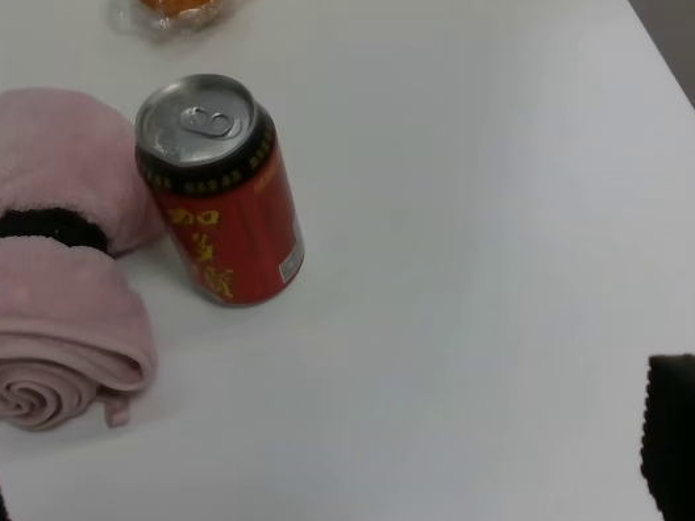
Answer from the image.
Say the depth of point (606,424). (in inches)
Approximately 13.8 in.
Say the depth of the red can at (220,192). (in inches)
Approximately 12.5 in.
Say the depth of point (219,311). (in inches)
Approximately 15.8 in.
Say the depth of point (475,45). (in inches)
Approximately 20.5 in.
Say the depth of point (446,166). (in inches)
Approximately 17.9 in.
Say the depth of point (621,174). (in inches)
Approximately 17.5 in.
